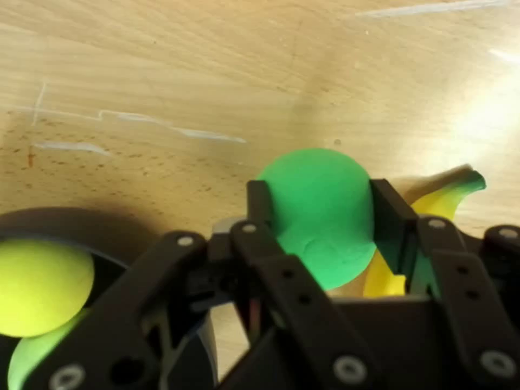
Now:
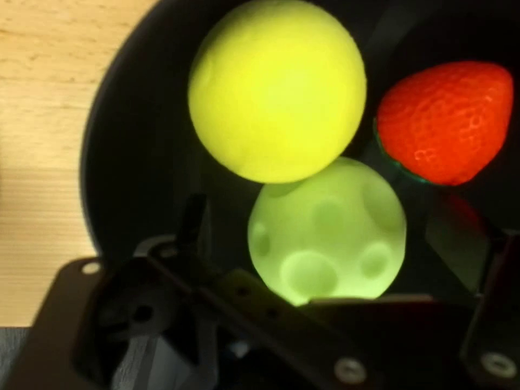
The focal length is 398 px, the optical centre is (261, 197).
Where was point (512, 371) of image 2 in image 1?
on the gripper
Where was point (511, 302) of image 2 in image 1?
on the gripper
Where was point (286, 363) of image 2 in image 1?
on the gripper
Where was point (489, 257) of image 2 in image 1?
on the gripper
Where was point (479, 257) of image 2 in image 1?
on the gripper
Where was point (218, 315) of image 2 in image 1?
on the gripper
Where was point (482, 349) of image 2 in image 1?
on the gripper
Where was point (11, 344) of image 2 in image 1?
out of view
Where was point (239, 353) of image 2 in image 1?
on the gripper
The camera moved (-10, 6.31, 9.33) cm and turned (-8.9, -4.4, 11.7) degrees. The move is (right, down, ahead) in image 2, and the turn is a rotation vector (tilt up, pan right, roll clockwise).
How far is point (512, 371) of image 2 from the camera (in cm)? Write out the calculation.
In image 1: it moves with the camera, so can't triangulate
Depth ≈ 6.9 cm
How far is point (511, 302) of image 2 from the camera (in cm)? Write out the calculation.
In image 1: it moves with the camera, so can't triangulate
Depth ≈ 8.5 cm
